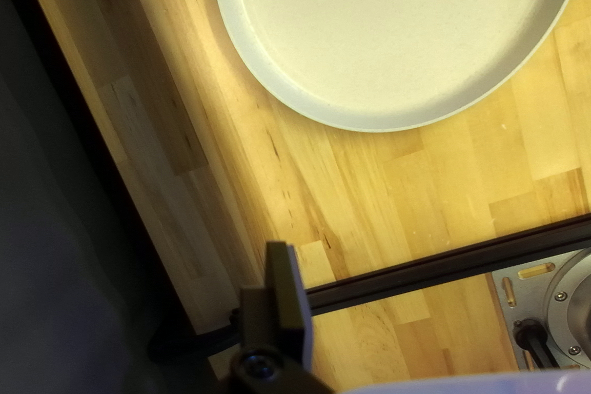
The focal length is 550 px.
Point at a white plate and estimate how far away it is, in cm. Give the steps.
Pixel: (393, 45)
Opposite edges: (239, 54), (532, 54)
Size in the image = 532 - 239 = 293 px
Physical size: about 21.4 cm
Distance = focal length * physical size / size in the image = 550 * 21.4 / 293 = 40.2 cm
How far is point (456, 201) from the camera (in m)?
0.458
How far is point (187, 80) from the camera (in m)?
0.462
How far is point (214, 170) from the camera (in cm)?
49.0
